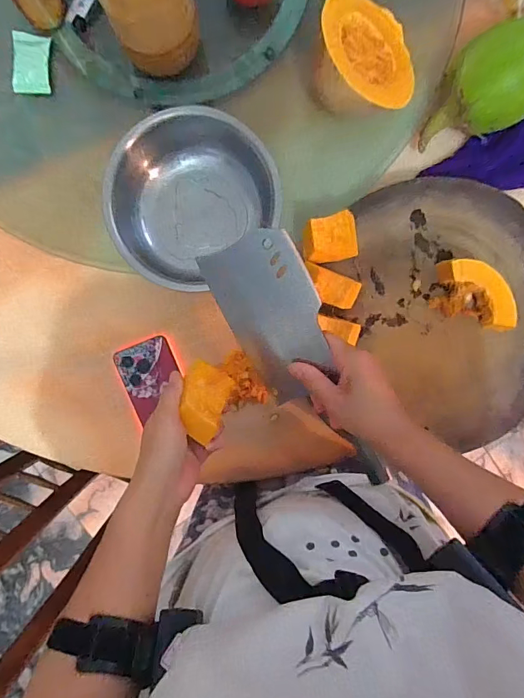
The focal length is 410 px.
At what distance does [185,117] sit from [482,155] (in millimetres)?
381

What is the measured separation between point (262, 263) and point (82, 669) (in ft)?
1.177

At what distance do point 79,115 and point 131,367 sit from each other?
331mm

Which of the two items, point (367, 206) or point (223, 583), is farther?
point (367, 206)

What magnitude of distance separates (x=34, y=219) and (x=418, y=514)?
2.021 ft

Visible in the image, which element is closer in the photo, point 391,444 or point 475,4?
point 391,444

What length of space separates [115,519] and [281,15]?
62.0 centimetres

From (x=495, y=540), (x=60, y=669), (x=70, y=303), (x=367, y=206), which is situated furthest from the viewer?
(x=70, y=303)

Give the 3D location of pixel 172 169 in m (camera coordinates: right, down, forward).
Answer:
(-0.105, -0.209, 0.507)

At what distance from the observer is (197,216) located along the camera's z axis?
551 mm

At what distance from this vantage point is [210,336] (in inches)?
22.54

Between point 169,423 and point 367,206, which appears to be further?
point 367,206

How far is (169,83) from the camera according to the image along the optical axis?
1.820 feet

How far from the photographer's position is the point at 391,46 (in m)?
0.505

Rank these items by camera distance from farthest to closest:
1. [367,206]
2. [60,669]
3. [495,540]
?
[367,206] > [495,540] > [60,669]

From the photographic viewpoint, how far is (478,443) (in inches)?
21.24

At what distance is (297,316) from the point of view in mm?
407

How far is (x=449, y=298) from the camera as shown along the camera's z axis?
1.720 feet

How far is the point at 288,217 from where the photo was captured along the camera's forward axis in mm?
562

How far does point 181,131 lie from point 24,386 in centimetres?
39.3

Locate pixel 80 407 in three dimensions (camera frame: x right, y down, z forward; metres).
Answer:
(-0.261, 0.088, 0.587)

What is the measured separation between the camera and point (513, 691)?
186mm

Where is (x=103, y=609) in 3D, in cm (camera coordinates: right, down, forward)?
(-12.5, 20.8, 31.0)
